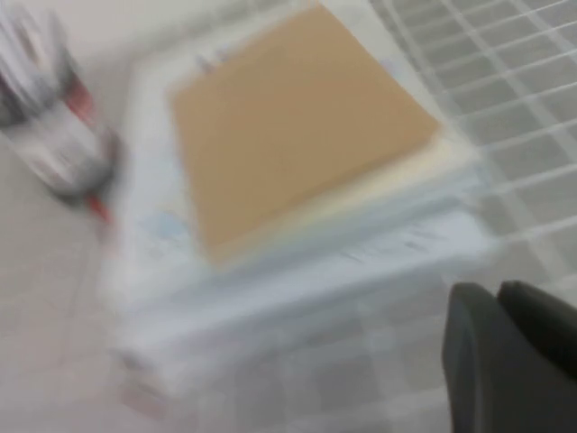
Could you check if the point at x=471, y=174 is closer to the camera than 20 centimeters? no
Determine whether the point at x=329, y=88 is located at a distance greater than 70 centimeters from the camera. no
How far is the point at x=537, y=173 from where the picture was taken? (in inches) 12.8 inches
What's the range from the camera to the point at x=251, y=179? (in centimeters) 30.5 centimeters
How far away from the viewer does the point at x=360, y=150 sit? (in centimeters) 28.1 centimeters
